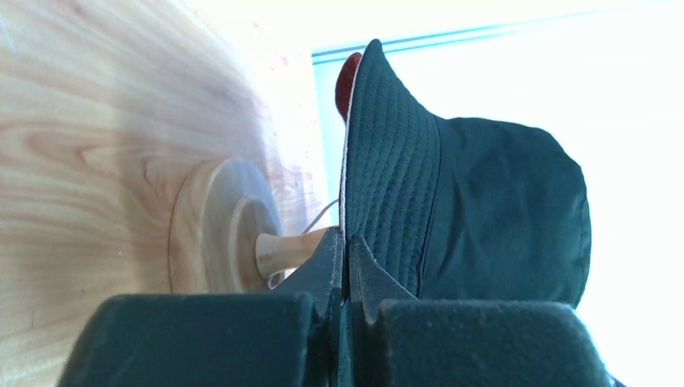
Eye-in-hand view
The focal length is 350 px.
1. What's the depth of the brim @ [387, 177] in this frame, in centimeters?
16.9 cm
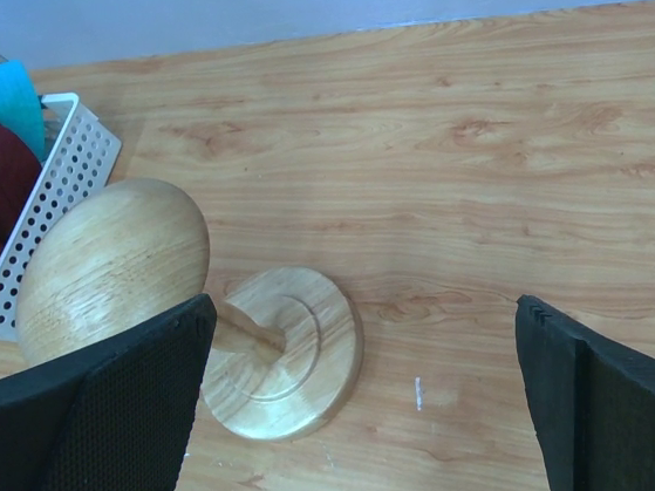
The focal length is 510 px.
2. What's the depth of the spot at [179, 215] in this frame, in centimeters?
28.3 cm
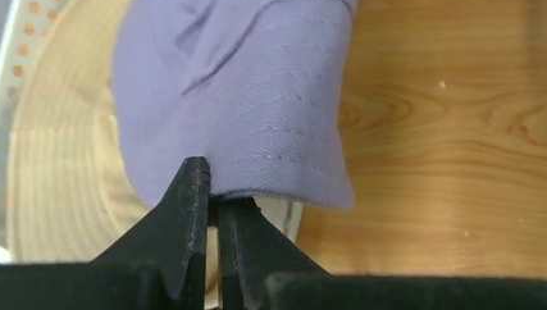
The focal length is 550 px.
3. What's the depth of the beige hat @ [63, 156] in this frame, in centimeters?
33.9 cm
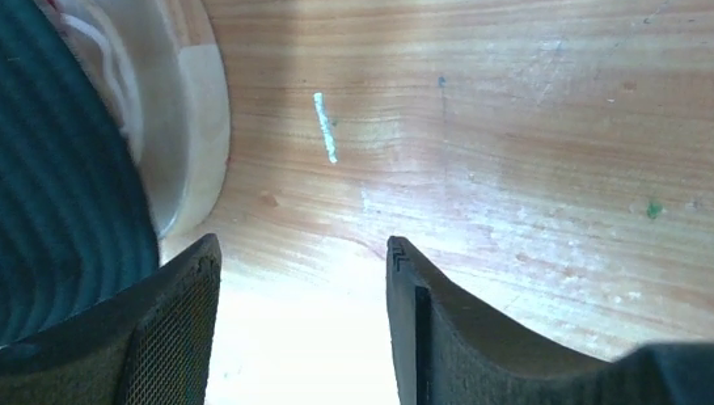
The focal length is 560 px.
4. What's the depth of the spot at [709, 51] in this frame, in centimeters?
12.7 cm
